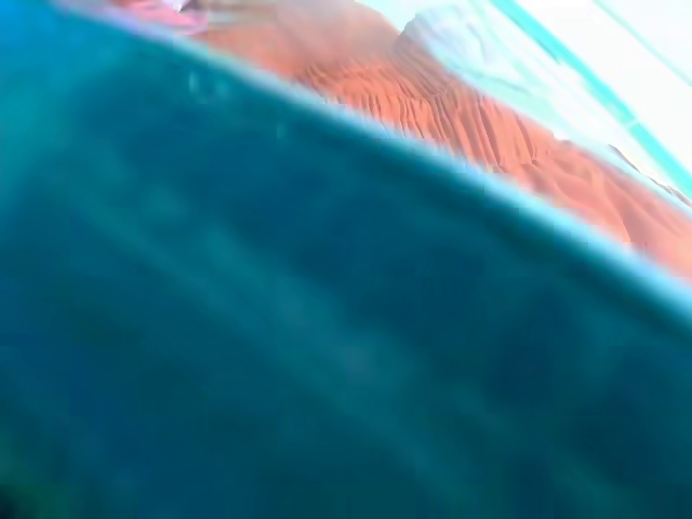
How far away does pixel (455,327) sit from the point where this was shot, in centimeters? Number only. 6.8
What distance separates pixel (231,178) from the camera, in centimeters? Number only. 8.7
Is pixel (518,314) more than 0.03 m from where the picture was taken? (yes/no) yes
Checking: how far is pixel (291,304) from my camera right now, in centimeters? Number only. 7.3
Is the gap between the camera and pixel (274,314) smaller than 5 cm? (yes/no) no
